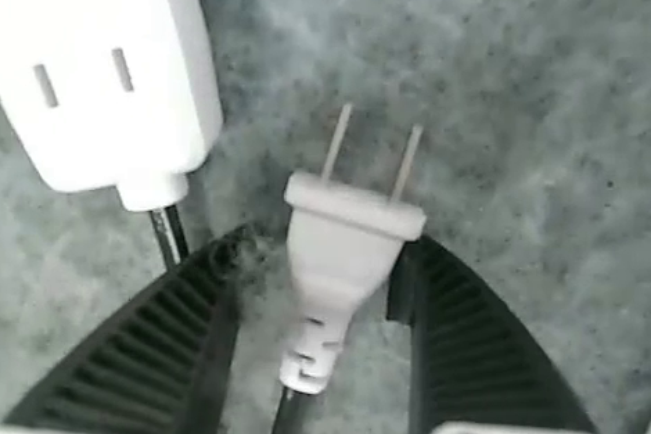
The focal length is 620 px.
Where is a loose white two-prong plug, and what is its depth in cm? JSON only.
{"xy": [342, 229], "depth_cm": 11.2}
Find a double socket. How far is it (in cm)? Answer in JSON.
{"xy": [74, 7], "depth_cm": 8.8}
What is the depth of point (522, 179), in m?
0.115
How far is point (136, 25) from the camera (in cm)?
8.8
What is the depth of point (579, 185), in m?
0.116
